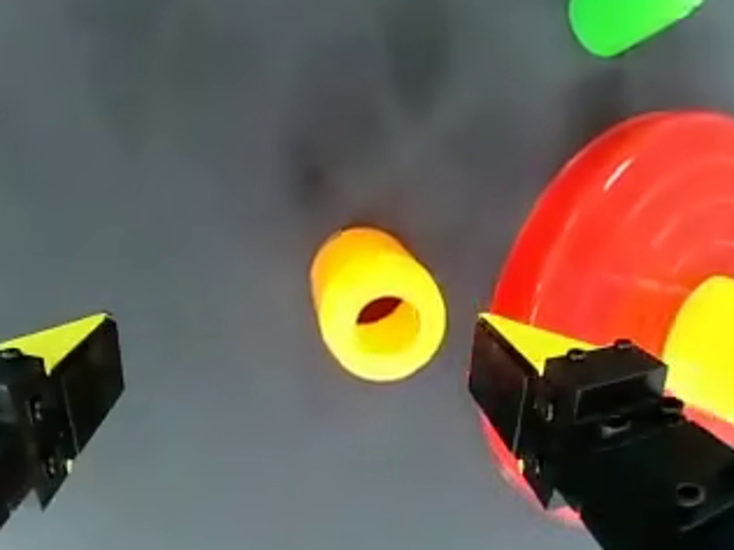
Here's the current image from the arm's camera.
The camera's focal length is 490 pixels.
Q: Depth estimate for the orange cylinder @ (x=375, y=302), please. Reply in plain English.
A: The z-distance from the camera to the orange cylinder @ (x=375, y=302) is 11.0 cm.
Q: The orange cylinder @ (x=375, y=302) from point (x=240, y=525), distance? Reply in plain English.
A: Straight-line distance, the orange cylinder @ (x=375, y=302) to point (x=240, y=525): 12.1 cm.
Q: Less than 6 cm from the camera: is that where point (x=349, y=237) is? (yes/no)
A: No.
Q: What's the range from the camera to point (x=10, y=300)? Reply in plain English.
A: Along the camera's viewing axis, point (x=10, y=300) is 14.6 cm out.
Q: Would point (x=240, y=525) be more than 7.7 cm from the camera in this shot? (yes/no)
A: Yes.
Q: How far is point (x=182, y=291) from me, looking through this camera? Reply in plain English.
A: The range from the camera to point (x=182, y=291) is 15.2 cm.
